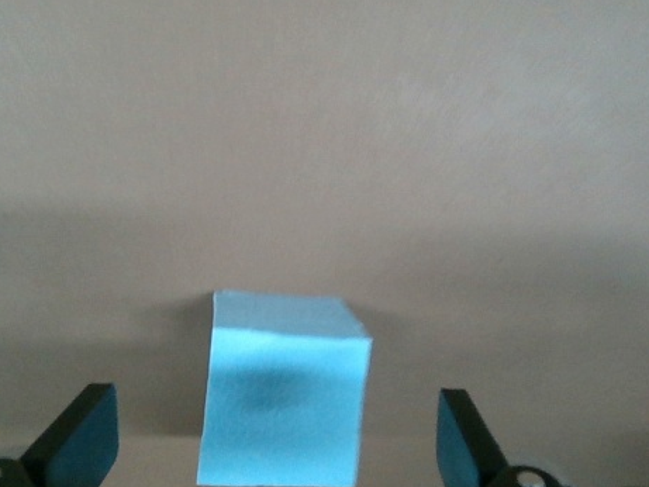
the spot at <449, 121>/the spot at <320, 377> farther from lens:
the spot at <449, 121>
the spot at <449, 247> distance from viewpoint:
255 mm
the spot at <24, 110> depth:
216 mm
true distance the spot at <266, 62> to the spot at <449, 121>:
86 mm
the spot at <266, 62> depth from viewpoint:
230 mm
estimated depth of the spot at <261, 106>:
233 mm
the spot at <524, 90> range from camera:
250 mm
